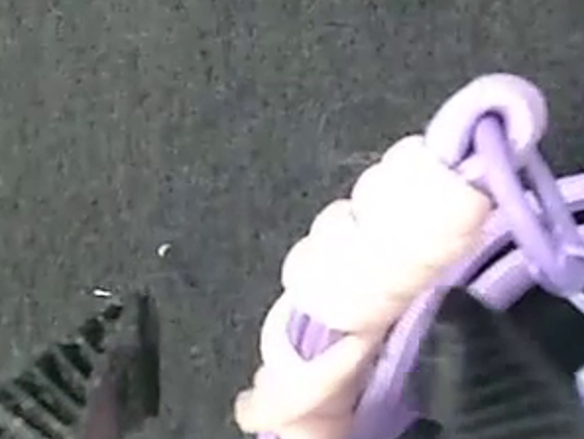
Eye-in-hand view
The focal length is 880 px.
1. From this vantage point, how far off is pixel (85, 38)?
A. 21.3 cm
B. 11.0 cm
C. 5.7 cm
A.
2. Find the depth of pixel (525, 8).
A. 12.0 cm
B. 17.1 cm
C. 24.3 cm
B.
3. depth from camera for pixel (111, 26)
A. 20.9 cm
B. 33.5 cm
A.
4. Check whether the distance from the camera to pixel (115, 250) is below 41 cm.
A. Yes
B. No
A.
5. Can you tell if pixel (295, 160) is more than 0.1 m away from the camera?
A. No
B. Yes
B.
